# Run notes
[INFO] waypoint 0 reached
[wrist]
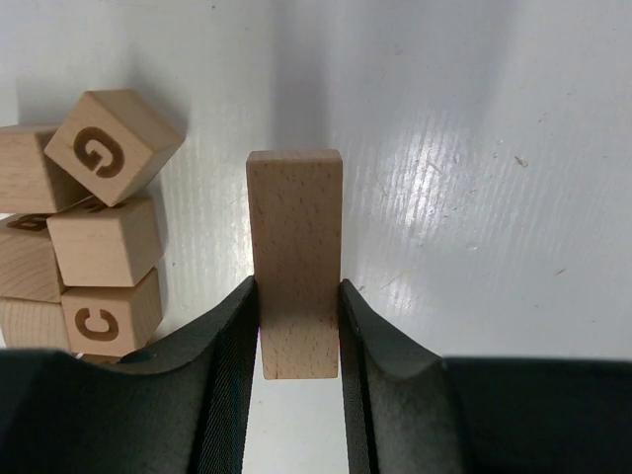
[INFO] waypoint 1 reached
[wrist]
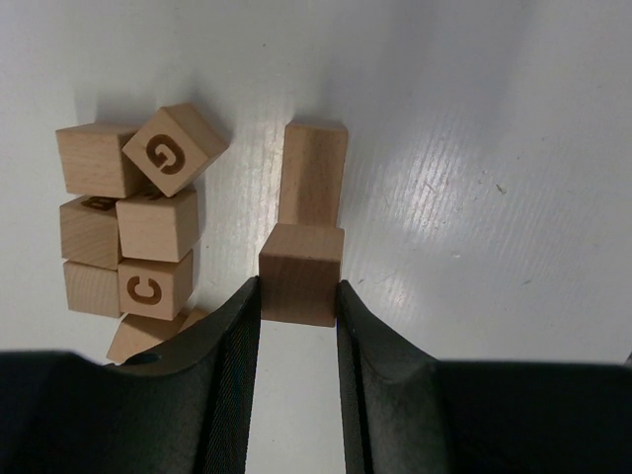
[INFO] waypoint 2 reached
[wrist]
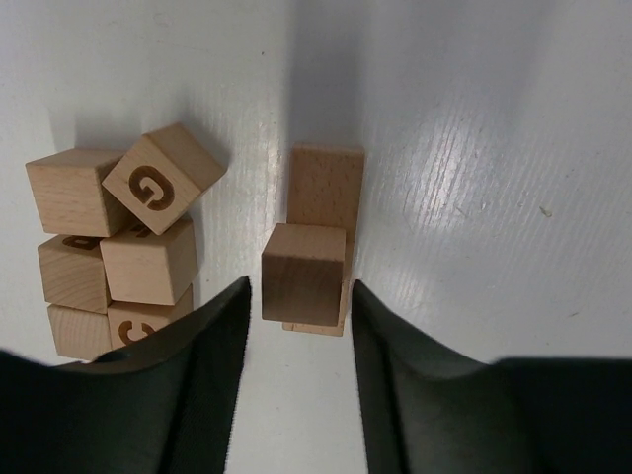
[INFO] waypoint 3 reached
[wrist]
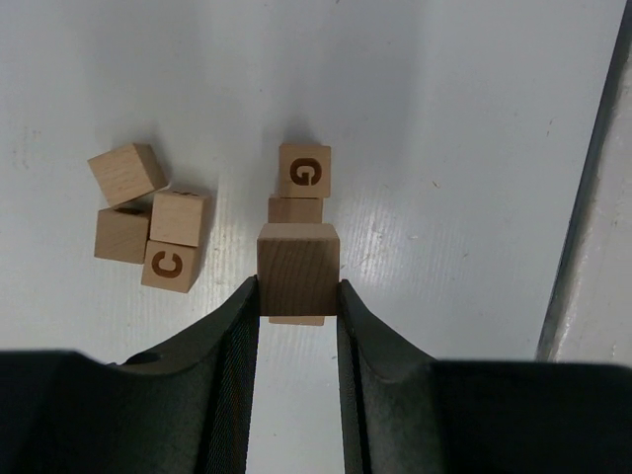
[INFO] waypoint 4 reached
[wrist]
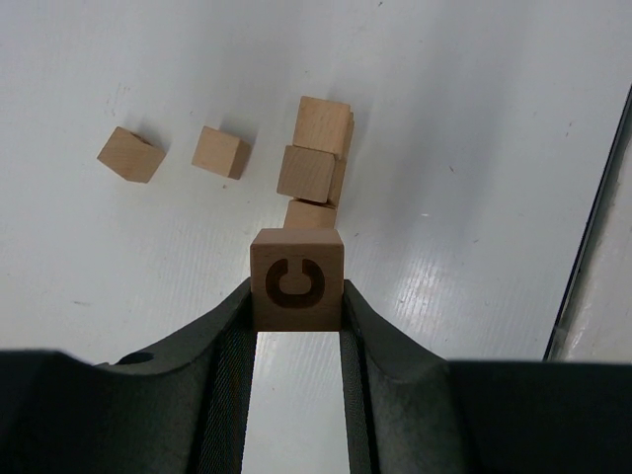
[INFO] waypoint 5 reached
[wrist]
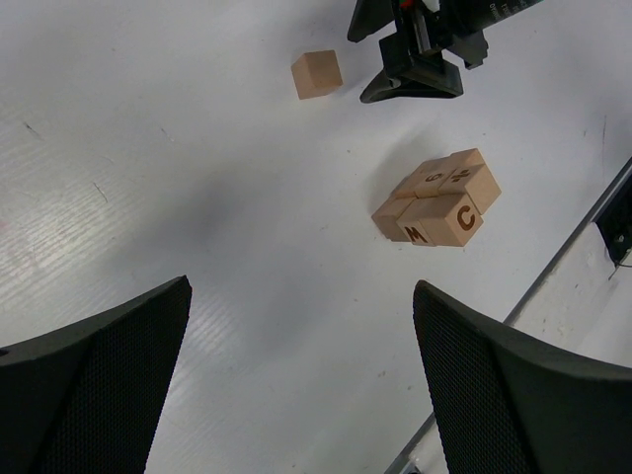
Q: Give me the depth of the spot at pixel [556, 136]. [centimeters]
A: Around 49.8 cm.
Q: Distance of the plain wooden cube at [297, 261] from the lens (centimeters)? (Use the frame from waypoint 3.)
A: That's 14.4 cm.
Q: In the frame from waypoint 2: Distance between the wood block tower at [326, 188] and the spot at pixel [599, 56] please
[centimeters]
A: That's roughly 11.1 cm.
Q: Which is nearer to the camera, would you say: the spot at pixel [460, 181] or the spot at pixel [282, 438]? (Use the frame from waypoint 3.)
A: Closer: the spot at pixel [282, 438]
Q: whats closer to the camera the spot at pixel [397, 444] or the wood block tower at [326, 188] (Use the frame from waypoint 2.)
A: The spot at pixel [397, 444], it seems.
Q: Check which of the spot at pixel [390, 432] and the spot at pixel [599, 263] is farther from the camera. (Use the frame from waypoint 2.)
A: The more distant is the spot at pixel [599, 263].
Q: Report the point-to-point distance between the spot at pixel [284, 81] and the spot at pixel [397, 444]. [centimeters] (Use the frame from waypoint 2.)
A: It comes to 13.5 cm.
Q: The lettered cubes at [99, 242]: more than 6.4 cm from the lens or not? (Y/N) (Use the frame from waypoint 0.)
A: Y
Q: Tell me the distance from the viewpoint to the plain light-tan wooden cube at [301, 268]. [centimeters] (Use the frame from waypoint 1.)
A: Somewhere near 13.8 cm.
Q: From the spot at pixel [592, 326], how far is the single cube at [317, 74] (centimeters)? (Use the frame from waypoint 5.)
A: 51.9 cm or so.
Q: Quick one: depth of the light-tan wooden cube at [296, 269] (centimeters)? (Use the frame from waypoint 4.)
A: About 12.7 cm from the camera.
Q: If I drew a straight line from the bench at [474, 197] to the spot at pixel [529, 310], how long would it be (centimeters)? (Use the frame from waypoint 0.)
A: approx 6.7 cm
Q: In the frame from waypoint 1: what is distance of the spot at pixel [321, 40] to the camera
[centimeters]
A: Looks like 17.6 cm.
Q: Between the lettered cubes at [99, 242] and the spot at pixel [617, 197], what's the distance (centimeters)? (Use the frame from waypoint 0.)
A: About 21.4 cm apart.
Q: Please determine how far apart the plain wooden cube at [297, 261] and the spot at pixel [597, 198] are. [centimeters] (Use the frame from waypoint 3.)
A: 25.8 cm or so.
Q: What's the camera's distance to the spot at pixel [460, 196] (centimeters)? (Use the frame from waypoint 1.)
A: Depth: 19.9 cm.
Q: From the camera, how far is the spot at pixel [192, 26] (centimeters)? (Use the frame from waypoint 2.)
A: It's 14.9 cm away.
